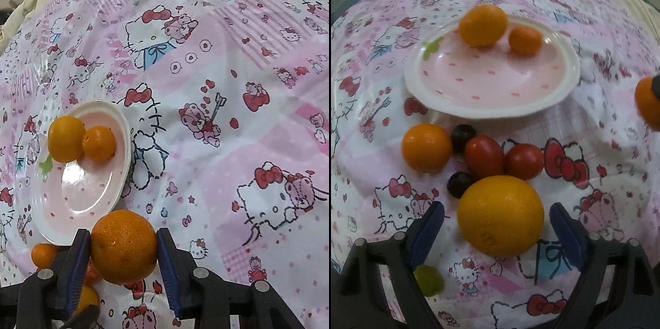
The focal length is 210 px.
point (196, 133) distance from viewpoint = 20.9 cm.
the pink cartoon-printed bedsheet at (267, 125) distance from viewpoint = 17.5 cm.
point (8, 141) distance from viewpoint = 40.3 cm.
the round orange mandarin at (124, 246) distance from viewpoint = 10.1 cm.
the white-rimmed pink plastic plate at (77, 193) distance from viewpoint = 26.6 cm.
